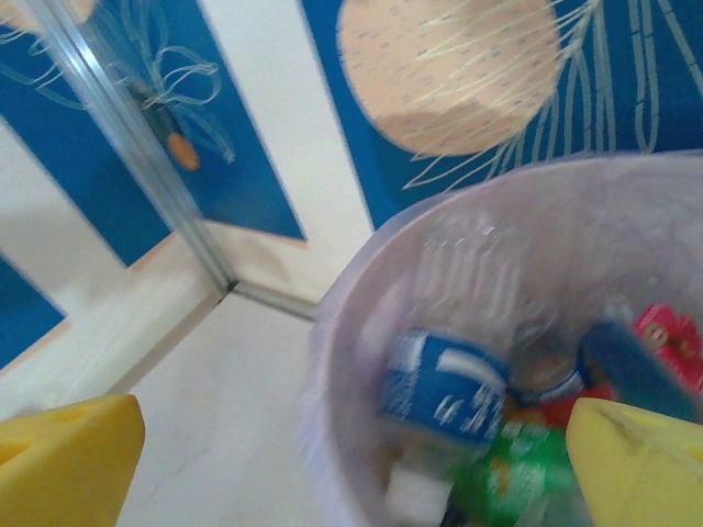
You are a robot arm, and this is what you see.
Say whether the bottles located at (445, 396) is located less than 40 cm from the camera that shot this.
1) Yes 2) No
1
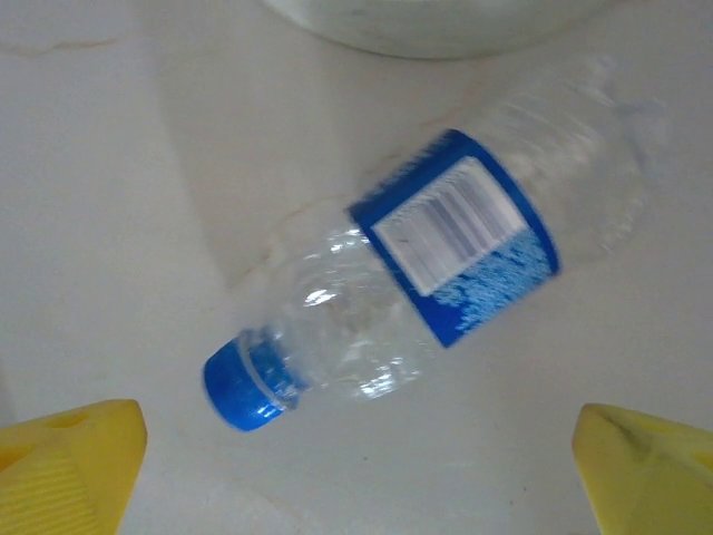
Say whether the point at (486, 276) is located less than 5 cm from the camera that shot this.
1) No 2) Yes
1
